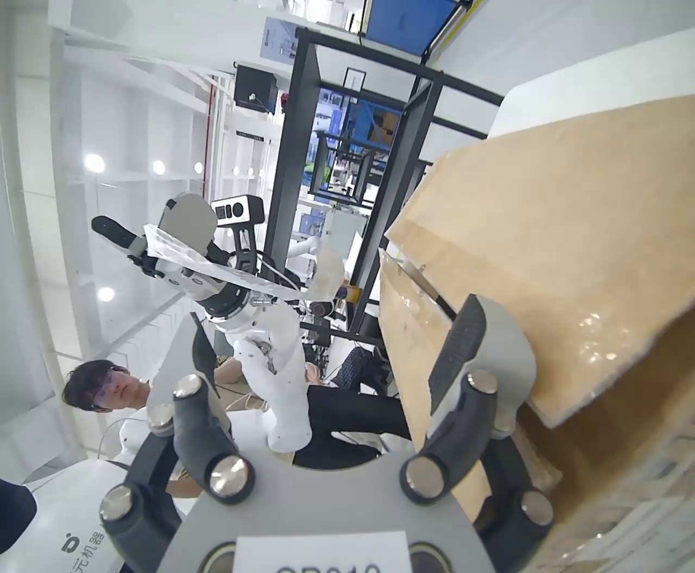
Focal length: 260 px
Let me know the depth of point x=602, y=461. 8.5 cm
Determine whether point x=461, y=180 or the box at x=543, y=229 is closer to the camera. The box at x=543, y=229
whats closer to the camera point x=165, y=388 or point x=519, y=279 Point x=165, y=388
Give me the range from the camera to point x=212, y=293. 29.9 cm
